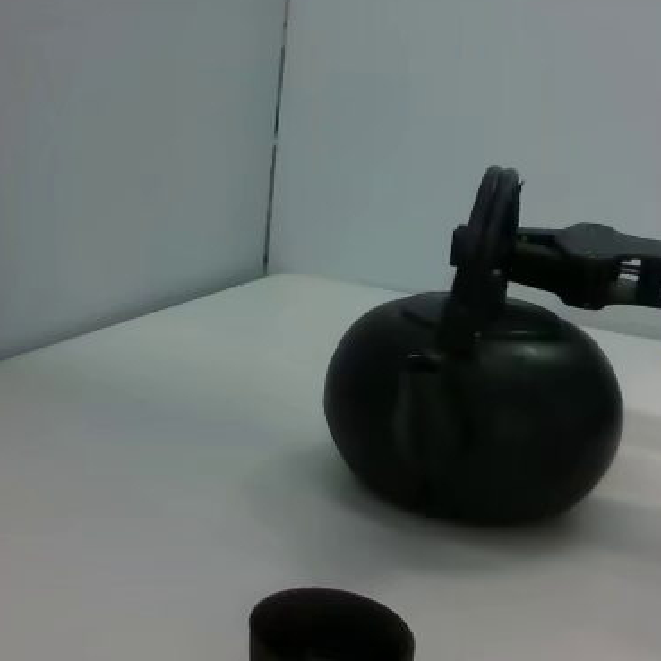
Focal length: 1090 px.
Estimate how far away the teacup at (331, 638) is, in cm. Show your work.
Actual size: about 5.1 cm
Endpoints: (249, 638), (412, 638)
Apparent size = 412 - 249 = 163 px
Depth = focal length * actual size / apparent size = 1090 * 5.1 / 163 = 34.1 cm
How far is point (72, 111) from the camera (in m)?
0.714
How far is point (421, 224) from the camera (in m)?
0.923
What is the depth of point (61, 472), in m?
0.520
